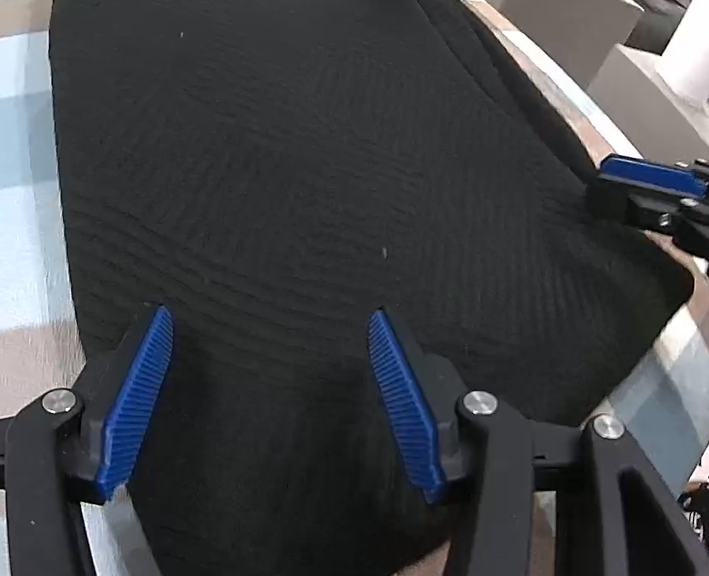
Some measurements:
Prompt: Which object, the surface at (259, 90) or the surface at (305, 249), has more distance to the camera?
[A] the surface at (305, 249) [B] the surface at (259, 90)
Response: B

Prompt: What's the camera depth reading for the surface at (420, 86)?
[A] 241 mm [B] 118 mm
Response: A

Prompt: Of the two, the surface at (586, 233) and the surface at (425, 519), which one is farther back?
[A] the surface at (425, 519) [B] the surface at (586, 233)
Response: B

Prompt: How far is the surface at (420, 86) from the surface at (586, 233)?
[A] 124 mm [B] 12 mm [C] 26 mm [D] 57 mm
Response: A

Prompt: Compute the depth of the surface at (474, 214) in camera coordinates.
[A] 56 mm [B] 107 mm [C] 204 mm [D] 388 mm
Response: C

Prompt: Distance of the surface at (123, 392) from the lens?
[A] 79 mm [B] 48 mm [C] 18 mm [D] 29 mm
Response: A

